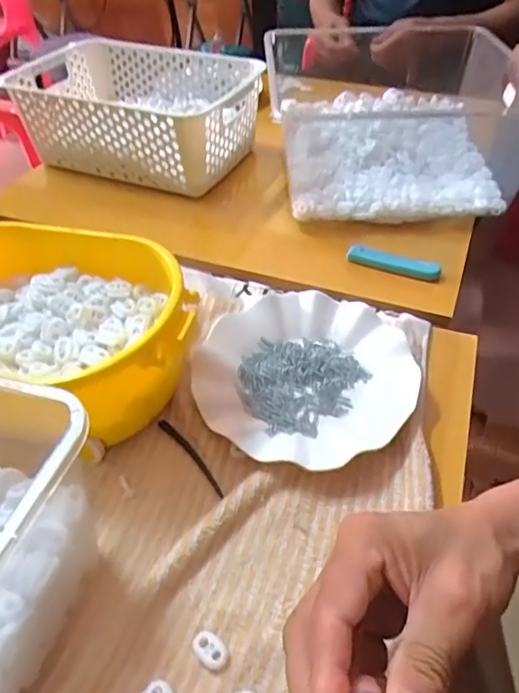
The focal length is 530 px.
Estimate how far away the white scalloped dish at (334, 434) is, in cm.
44.9
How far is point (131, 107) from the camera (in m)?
0.675
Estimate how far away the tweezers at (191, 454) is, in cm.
40.8
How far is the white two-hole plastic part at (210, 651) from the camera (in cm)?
31.3
